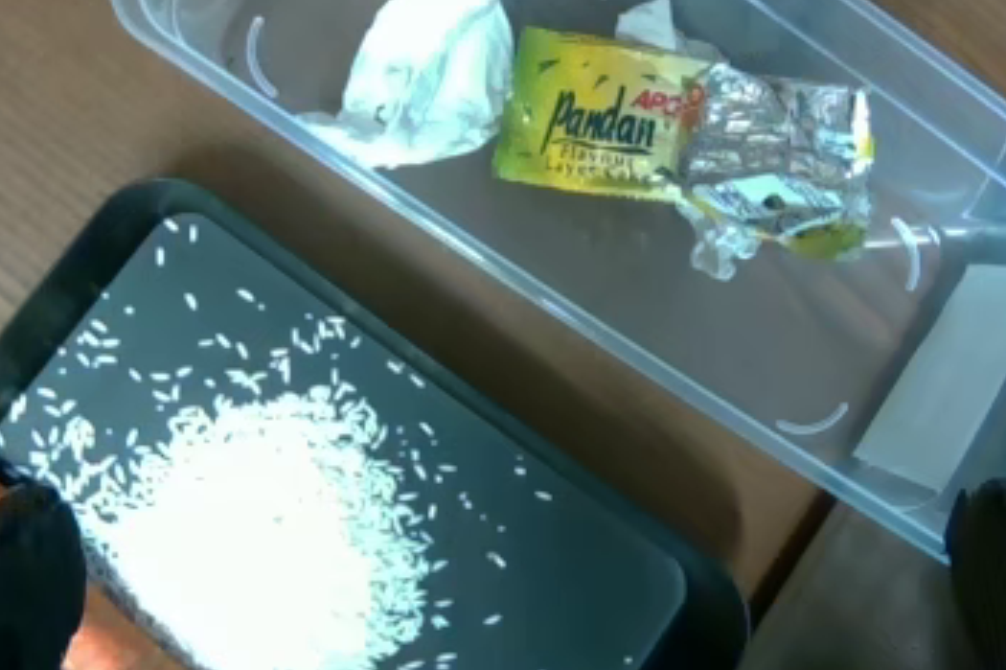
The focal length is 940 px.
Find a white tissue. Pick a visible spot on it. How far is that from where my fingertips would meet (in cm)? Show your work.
Where the fingertips would meet: pixel (500, 533), depth ≈ 9.5 cm
White tissue: pixel (435, 56), depth ≈ 32.6 cm
Ahead = object depth - fingertip depth = 32.6 - 9.5 = 23.1 cm
Right of the fingertips ≈ -2.5 cm
Down from the fingertips ≈ -8.5 cm
Total distance = sqrt(ahead^2 + right^2 + down^2) = sqrt(23.1^2 + (-2.5)^2 + (-8.5)^2) = 24.7 cm
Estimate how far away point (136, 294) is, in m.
0.340
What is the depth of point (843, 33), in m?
0.300
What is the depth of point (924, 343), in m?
0.376
